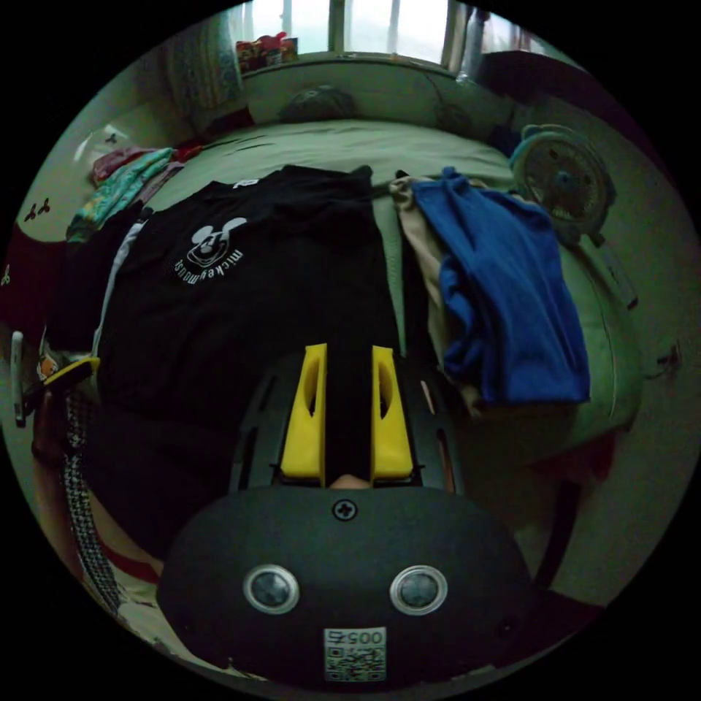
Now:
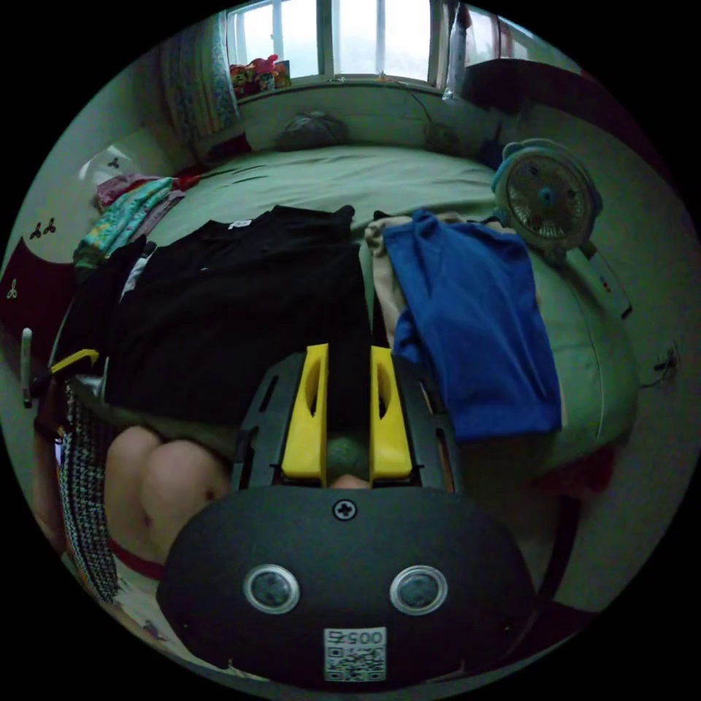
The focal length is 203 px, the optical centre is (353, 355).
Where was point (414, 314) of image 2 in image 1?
[461, 261]
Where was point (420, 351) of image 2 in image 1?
[470, 300]
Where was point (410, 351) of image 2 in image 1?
[458, 300]
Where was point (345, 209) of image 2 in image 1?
[362, 170]
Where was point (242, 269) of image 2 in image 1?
[251, 223]
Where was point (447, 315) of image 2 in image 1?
[495, 265]
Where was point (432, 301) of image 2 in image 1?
[478, 250]
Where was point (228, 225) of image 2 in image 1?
[232, 185]
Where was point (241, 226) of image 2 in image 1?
[247, 185]
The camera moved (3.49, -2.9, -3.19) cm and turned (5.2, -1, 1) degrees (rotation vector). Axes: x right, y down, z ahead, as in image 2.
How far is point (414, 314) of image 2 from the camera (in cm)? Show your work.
Same point in image 1: (461, 261)
Lens distortion: too large to triangulate
Estimated depth: about 18.7 cm
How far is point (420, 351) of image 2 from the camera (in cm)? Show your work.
Same point in image 1: (470, 300)
Lens distortion: too large to triangulate
Estimated depth: about 17.7 cm
